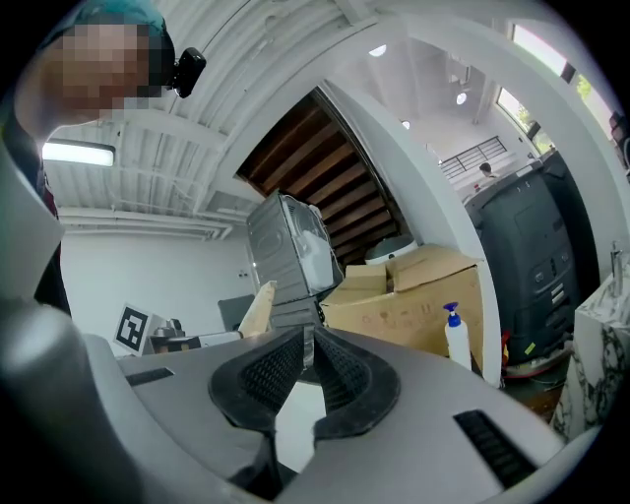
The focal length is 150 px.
| farther one between point (253,199) and point (230,158) | point (253,199) |
| camera range to point (429,350) (meters) | 0.32 |
| distance point (253,199) to point (294,134) (meters) | 1.02 |
| point (334,259) camera range (meters) | 1.21 |
| point (294,134) vs point (411,196) farther | point (294,134) |
| point (404,258) distance from viewpoint (meters) | 0.71 |
